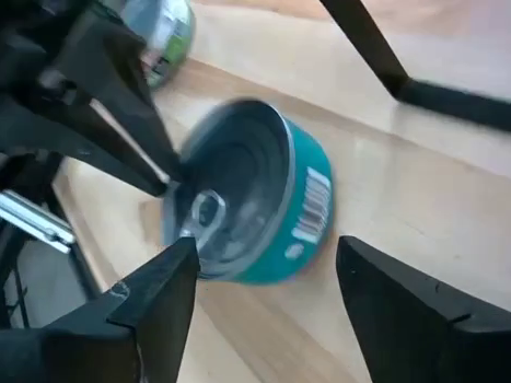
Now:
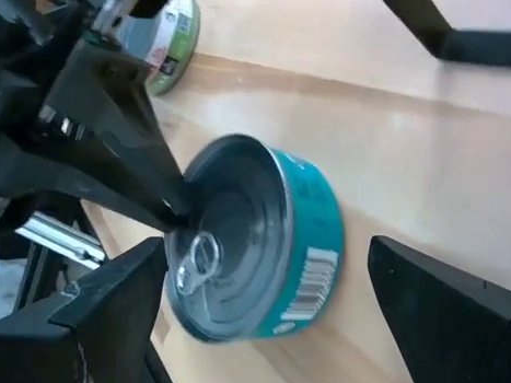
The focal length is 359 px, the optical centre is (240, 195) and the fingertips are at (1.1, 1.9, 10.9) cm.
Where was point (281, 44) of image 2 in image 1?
[269, 64]
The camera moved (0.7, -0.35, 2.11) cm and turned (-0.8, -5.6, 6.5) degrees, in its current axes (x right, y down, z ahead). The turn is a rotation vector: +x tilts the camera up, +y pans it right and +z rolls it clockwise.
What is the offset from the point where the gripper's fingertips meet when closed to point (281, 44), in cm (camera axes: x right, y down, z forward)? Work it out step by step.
Match in image 1: (269, 64)
Lens distortion: small
Corrected for the turn = (269, 64) rotated by (0.8, 5.6, -6.5) degrees = (289, 52)
Disparity in x = 289 - 281 = 8 px, too small to triangulate
Depth ≈ 19.1 cm
Right of the camera = (x - centre x) * depth / focal length = (281 - 240) * 19.1 / 359 = 2.2 cm
Down from the camera = (y - centre y) * depth / focal length = (44 - 195) * 19.1 / 359 = -8.0 cm
Offset = (right, down, depth) - fingertips = (2.2, -8.0, 19.1) - (1.1, 1.9, 10.9) = (1.1, -9.9, 8.2) cm
Would closing now pinch that exact spot? no
